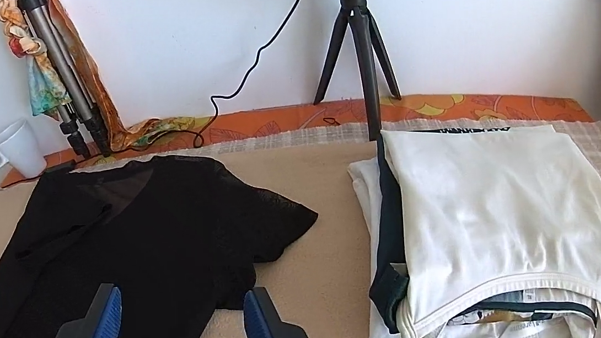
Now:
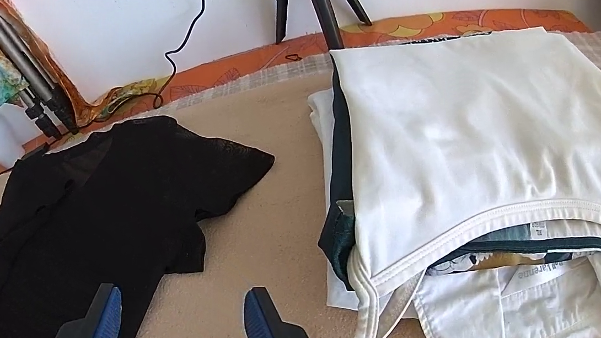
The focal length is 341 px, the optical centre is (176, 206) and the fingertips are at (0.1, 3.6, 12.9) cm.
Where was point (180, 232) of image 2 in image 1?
[230, 272]
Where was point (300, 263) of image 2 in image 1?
[341, 309]
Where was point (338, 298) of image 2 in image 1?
out of view
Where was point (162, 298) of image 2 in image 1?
[212, 330]
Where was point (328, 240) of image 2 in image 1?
[383, 294]
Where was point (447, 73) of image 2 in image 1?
[472, 164]
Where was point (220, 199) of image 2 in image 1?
[268, 246]
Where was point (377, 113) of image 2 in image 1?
[423, 196]
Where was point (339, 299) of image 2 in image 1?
out of view
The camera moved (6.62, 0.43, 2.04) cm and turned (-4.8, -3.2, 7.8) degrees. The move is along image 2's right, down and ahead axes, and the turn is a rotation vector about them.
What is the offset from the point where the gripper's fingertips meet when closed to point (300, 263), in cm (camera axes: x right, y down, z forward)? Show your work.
Match in image 1: (341, 309)
Lens distortion: too large to triangulate
Depth by eye ≈ 21.1 cm
Right of the camera ≈ 8.1 cm
Down from the camera ≈ 3.7 cm
From the fingertips = (right, down, depth) − fingertips = (8.1, 3.7, 21.1) − (0.1, 3.6, 12.9) = (8.0, 0.1, 8.2) cm
Between the fingers? no
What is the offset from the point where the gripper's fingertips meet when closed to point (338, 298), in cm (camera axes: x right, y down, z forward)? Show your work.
Match in image 1: out of view, so can't triangulate
Depth by eye ≈ 15.6 cm
Right of the camera ≈ 8.3 cm
Down from the camera ≈ 4.7 cm
From the fingertips = (right, down, depth) − fingertips = (8.3, 4.7, 15.6) − (0.1, 3.6, 12.9) = (8.2, 1.1, 2.7) cm
Between the fingers? no
